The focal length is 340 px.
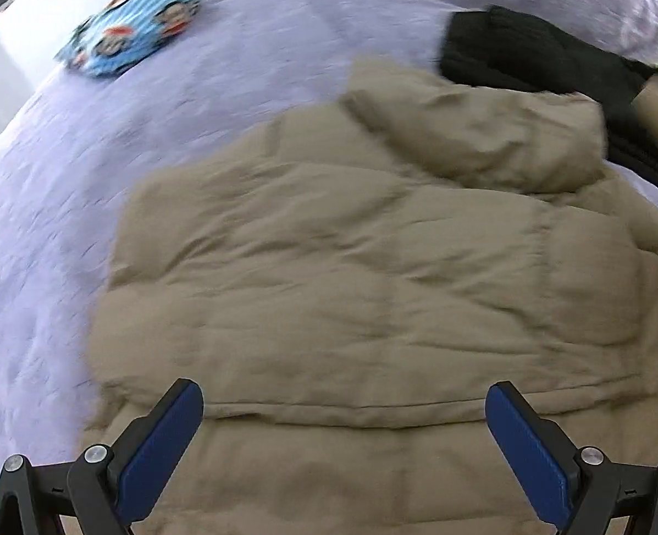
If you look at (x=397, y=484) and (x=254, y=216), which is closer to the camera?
(x=397, y=484)

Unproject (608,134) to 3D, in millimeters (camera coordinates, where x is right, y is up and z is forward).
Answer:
(337, 170, 288)

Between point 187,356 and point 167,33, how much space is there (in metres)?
0.618

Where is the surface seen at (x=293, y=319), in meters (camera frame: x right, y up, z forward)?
(-0.019, -0.028, 0.181)

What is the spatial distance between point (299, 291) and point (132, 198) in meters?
0.157

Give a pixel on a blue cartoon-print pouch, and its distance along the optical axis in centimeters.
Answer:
[133, 38], 43.7 centimeters

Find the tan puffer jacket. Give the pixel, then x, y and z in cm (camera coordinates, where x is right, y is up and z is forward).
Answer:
(394, 305), at (3.5, -2.0, 17.8)

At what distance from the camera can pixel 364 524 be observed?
0.437 feet

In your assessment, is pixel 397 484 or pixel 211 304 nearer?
pixel 397 484

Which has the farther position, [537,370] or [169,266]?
[169,266]

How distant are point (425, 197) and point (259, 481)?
0.669ft

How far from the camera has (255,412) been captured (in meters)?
0.164

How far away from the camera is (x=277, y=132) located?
0.260m

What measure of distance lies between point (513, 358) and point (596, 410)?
7.8 centimetres

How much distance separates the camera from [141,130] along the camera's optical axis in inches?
13.55

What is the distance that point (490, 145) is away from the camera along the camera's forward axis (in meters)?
0.231

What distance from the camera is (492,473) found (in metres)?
0.143

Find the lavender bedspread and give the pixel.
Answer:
(37, 250)

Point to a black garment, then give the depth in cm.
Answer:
(548, 58), 29.2 cm

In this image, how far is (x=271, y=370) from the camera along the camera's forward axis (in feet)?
0.556

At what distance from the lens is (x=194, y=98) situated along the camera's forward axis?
36.6cm
